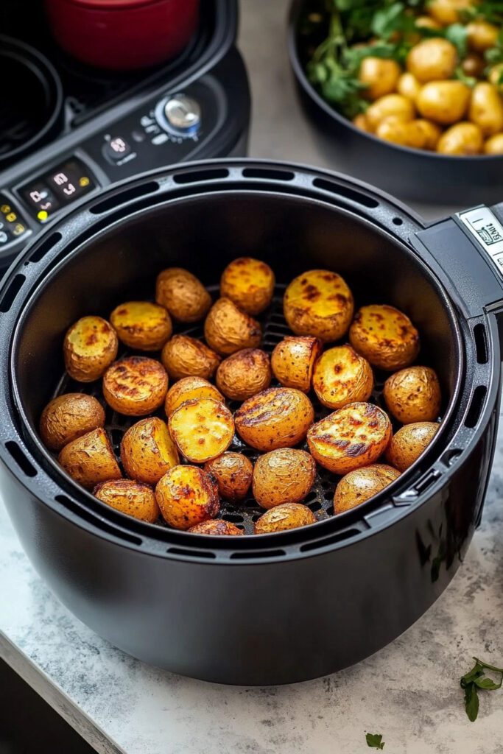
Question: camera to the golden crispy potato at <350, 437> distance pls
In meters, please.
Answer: 0.729 m

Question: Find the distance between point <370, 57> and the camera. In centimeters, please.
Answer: 101.1 cm

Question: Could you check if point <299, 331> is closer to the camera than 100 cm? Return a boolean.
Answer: true

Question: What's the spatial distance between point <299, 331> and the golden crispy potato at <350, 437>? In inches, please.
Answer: 3.8 in

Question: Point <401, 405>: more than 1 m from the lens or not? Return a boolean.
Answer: false

